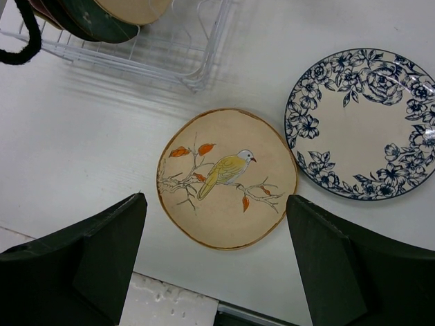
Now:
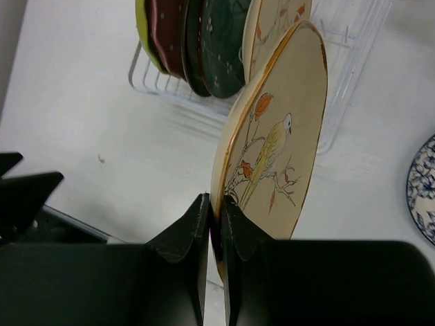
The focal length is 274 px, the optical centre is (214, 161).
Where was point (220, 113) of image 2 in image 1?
[115, 77]
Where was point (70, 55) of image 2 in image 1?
out of view
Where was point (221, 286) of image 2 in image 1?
hidden
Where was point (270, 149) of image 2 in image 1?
moved
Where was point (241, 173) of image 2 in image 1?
moved
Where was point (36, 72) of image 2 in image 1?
out of view
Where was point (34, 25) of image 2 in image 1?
out of view
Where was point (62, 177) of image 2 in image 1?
out of view
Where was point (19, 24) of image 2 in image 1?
out of view
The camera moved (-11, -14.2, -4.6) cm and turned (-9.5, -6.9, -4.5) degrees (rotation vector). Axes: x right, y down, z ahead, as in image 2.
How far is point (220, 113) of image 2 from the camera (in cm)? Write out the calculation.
Same point in image 1: (115, 77)
Lens distortion: small
With the camera's turn undone = (115, 77) rotated by (9.5, 6.9, 4.5) degrees = (154, 21)
Disparity in y = 21 - 113 = -92 px
Pixels from centre = 21 - 161 = -140 px
Depth = (focal length * move down - pixels from centre * move ahead) / disparity = (274 * (-14.2) - (-140) * (-4.6)) / (-92) = (-3890.8 - 644) / (-92) = -4534.8 / (-92) = 49.3 cm
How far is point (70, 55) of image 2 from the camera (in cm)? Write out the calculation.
Same point in image 1: out of view, so can't triangulate
Depth by eye: about 56.7 cm
